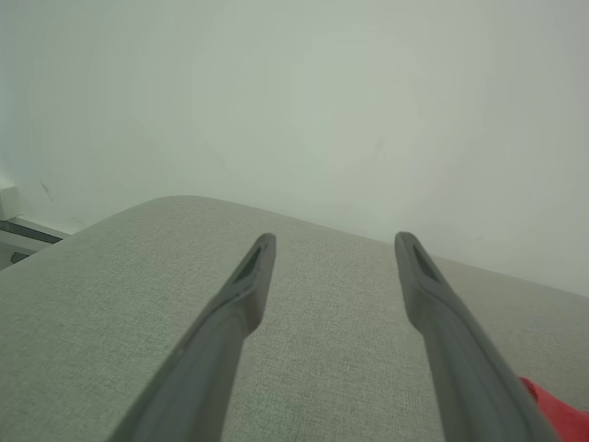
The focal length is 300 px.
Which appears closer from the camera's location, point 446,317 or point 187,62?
point 446,317

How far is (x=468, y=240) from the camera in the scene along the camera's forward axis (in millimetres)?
585

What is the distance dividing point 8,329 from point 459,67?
0.667 meters

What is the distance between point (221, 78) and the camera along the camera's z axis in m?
0.594

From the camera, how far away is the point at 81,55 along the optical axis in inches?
25.37

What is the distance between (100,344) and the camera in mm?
237

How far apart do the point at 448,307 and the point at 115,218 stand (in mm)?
467

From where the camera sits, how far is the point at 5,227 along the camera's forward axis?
0.817 metres

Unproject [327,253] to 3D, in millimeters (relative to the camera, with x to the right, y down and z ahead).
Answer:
(45, 44, 393)

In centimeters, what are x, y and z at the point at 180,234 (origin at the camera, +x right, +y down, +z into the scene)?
(-14.6, 1.7, 39.9)

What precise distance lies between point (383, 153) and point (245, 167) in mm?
292

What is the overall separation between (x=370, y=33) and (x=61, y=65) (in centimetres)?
64.3

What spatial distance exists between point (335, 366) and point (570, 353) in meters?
0.275

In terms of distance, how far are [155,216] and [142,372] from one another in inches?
10.47

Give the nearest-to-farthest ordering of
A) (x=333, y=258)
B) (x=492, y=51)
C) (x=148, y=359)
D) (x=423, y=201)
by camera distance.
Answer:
1. (x=148, y=359)
2. (x=333, y=258)
3. (x=492, y=51)
4. (x=423, y=201)

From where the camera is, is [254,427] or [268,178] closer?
[254,427]

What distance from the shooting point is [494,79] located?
1.555 ft

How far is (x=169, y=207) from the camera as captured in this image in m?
0.477

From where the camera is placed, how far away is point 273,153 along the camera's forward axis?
2.046 ft

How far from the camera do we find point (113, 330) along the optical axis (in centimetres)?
24.9

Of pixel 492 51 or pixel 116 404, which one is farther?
pixel 492 51

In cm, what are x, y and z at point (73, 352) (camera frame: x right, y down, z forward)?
(-16.6, 9.9, 22.9)

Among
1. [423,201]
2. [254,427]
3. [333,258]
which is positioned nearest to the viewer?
[254,427]
